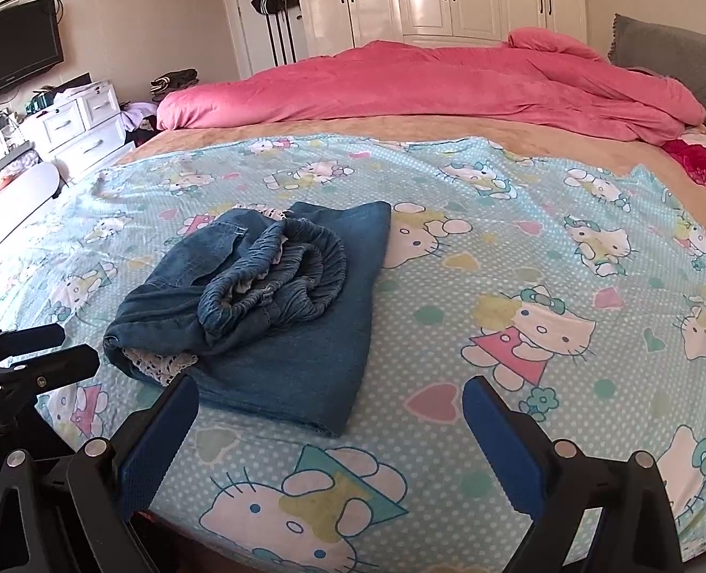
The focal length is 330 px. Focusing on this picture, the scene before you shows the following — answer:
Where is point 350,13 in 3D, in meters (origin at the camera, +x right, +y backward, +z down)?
(0.028, -1.961, -2.184)

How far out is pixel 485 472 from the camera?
14.9 centimetres

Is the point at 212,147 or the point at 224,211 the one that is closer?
the point at 224,211

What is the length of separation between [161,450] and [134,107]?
6.875 ft

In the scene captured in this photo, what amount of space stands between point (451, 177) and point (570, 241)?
0.603 ft

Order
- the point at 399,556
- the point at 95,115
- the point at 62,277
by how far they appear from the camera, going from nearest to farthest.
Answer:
the point at 399,556 < the point at 62,277 < the point at 95,115

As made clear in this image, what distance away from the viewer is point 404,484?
0.505 feet

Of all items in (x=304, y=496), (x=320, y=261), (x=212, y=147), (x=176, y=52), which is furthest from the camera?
(x=176, y=52)

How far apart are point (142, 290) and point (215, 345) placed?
8.0 centimetres

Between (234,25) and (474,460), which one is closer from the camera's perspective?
(474,460)

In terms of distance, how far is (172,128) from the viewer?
89.1cm

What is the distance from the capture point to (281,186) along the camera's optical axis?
1.449ft

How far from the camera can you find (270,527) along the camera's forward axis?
147 millimetres

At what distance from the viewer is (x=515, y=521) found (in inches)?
5.00

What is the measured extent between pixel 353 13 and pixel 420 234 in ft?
8.816

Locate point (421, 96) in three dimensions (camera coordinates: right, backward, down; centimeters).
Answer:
(17.1, -68.1, -45.2)

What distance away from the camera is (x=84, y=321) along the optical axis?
26.6 cm

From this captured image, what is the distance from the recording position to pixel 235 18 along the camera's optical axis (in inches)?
95.20

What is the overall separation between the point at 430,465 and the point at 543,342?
11.8cm

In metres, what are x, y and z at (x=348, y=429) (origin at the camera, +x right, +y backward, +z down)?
(-0.001, -0.181, 0.084)

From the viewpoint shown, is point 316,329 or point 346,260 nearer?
point 316,329

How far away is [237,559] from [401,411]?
0.150 m

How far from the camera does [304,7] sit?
2.005 meters
